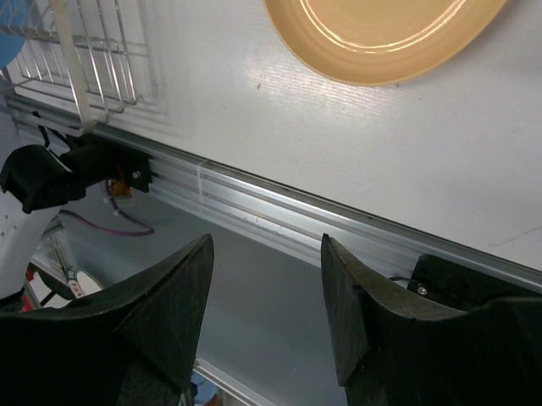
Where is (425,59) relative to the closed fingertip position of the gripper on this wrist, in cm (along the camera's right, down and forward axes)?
(12.0, -12.9, 10.7)

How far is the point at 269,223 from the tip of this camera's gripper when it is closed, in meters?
0.300

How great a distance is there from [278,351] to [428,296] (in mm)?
318

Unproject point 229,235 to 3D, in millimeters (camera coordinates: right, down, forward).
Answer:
(-73, 51, 503)

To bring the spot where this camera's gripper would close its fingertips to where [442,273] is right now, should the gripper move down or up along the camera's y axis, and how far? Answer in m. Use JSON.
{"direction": "down", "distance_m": 0.057}

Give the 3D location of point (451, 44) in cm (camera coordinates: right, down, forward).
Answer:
(12.8, -11.6, 24.2)

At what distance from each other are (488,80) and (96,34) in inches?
18.81

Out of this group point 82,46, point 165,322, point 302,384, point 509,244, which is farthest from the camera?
point 302,384

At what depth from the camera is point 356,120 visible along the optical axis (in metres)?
0.326

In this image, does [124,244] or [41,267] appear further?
[41,267]

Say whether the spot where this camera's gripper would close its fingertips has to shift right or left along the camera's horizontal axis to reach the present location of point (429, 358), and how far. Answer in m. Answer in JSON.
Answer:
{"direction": "right", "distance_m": 0.028}

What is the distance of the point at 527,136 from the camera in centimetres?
26.2

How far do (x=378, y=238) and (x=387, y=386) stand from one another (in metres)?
0.322

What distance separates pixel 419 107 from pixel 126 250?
0.633m

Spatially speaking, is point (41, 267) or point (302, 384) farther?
point (41, 267)

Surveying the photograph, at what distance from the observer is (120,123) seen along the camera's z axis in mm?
516

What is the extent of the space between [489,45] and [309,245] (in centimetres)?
28.0

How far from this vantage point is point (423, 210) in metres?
0.333

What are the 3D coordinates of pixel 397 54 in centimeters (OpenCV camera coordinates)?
(9.9, -12.1, 27.2)

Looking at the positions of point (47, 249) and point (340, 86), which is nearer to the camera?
point (340, 86)

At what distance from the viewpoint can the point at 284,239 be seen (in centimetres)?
44.9

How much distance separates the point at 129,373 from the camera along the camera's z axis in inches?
2.67

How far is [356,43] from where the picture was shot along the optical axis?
0.945 feet

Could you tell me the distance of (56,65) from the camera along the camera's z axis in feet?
1.733

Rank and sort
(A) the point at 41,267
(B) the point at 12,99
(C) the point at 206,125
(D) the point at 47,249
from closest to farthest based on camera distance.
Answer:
(C) the point at 206,125 < (B) the point at 12,99 < (D) the point at 47,249 < (A) the point at 41,267

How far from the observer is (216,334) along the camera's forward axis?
2.195ft

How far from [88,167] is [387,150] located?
44.3cm
